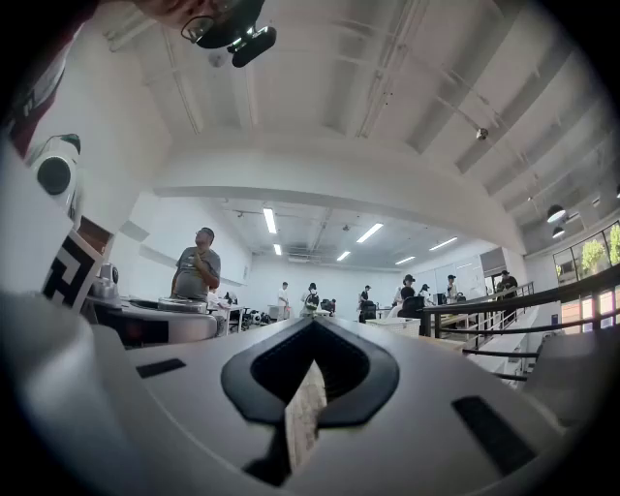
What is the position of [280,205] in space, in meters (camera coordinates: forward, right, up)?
(3.819, -0.895, 1.083)

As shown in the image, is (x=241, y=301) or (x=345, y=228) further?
(x=241, y=301)

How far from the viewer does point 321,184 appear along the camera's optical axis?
150.6 cm

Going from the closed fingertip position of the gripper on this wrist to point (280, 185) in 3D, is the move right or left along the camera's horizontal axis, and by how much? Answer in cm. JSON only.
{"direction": "left", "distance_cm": 33.5}

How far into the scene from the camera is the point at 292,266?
21.765ft

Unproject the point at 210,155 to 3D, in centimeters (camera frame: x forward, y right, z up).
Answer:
(145.0, -129.6, 114.1)

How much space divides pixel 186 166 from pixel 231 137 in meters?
0.712

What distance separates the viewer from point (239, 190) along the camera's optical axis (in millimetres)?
1407

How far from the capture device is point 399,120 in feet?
5.552

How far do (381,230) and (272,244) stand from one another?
175.66 inches

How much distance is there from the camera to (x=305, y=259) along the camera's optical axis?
6.567 metres

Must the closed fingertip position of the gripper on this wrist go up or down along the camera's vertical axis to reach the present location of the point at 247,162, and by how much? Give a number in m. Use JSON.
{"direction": "up", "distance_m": 1.022}

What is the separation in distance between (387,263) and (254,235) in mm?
6228

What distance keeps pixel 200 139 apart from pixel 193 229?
6.362 feet

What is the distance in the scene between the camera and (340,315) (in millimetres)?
6276

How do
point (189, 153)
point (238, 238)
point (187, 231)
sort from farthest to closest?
point (238, 238) > point (187, 231) > point (189, 153)

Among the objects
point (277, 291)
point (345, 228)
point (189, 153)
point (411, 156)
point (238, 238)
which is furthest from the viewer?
point (277, 291)

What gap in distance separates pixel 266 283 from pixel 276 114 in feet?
19.775

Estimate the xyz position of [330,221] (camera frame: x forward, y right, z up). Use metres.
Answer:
(4.696, 0.554, 0.802)

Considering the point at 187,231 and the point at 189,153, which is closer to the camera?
the point at 189,153

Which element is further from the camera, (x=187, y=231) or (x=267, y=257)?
(x=267, y=257)

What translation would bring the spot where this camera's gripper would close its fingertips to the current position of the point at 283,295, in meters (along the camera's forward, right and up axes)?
(4.833, -1.058, -1.699)

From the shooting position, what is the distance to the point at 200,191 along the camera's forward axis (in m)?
1.382

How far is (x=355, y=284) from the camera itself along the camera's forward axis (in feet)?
21.973

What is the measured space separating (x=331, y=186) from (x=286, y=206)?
2.558 m

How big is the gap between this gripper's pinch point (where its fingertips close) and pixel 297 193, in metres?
1.488

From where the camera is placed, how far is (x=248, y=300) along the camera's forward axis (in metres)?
5.936
